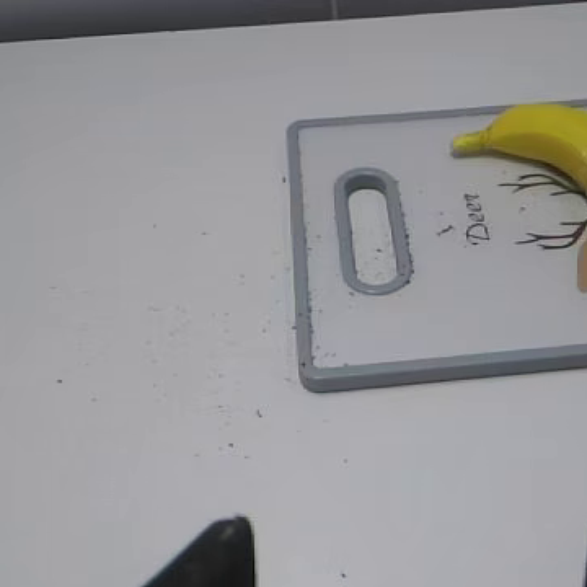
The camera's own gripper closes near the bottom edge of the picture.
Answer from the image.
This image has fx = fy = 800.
Measured left/right from the fingertips, the board seen at column 532, row 318 sits 6.4 cm right.
Measured along the approach axis, the fingertips are short of the board seen at column 532, row 318 by 31.0 cm.
